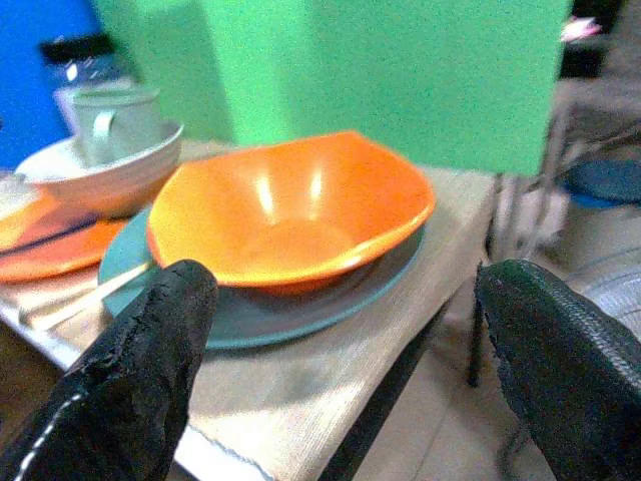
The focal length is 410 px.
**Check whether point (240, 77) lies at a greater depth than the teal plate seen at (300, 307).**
Yes

